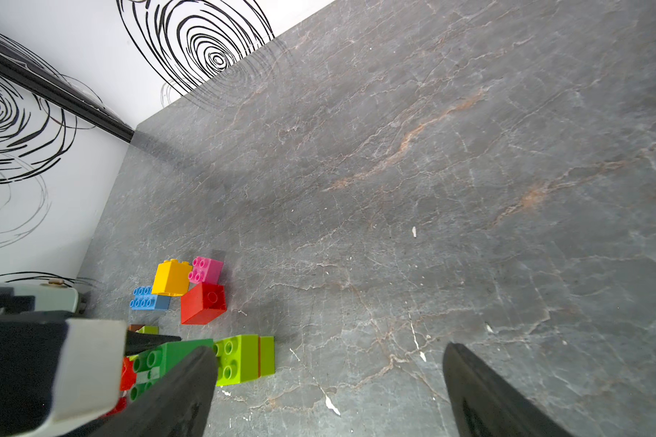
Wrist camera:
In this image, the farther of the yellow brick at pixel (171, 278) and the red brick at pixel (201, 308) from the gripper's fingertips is the yellow brick.
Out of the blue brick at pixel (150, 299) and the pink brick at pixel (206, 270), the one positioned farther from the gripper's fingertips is the blue brick.
